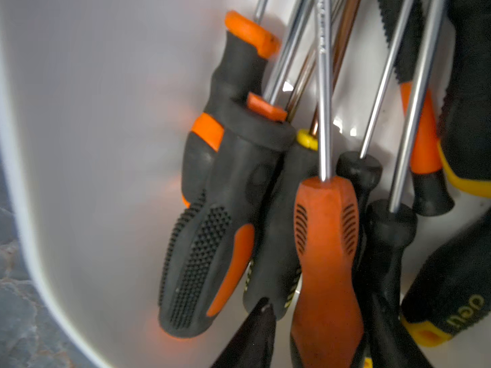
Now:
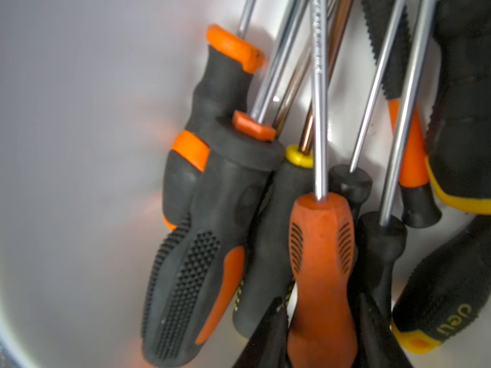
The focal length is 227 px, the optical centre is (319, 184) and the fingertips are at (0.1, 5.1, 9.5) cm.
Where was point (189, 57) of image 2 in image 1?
[208, 45]
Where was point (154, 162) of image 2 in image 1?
[174, 144]
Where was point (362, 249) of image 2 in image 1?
[370, 236]
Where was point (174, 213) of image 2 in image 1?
[191, 191]
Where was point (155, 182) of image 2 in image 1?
[175, 163]
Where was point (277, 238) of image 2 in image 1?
[285, 219]
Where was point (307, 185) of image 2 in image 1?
[314, 167]
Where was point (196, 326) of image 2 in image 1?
[207, 297]
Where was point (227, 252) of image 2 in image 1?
[237, 228]
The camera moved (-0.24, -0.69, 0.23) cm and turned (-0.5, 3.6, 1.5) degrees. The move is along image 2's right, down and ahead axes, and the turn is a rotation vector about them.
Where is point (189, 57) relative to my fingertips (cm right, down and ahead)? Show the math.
Same point in image 1: (208, 45)
Lens distortion: small, but non-square pixels can throw off triangulation
Depth ≈ 7.6 cm
Right of the camera ≈ -4.4 cm
Down from the camera ≈ -4.0 cm
From the fingertips = (right, down, depth) - fingertips = (-4.4, -4.0, 7.6) - (0.1, 5.1, 9.5) = (-4.5, -9.1, -1.9) cm
Would the fingertips close on that exact spot? no
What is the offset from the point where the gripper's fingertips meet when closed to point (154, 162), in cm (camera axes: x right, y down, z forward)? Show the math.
Same point in image 1: (174, 144)
Lens distortion: small, but non-square pixels can throw off triangulation
Depth ≈ 8.1 cm
Right of the camera = (x - centre x) × depth / focal length = (154 - 319) × 8.1 / 227 = -5.9 cm
Down from the camera = (y - centre y) × depth / focal length = (162 - 184) × 8.1 / 227 = -0.8 cm
From the fingertips = (right, down, depth) - fingertips = (-5.9, -0.8, 8.1) - (0.1, 5.1, 9.5) = (-6.0, -5.9, -1.4) cm
Would the fingertips close on that exact spot? no
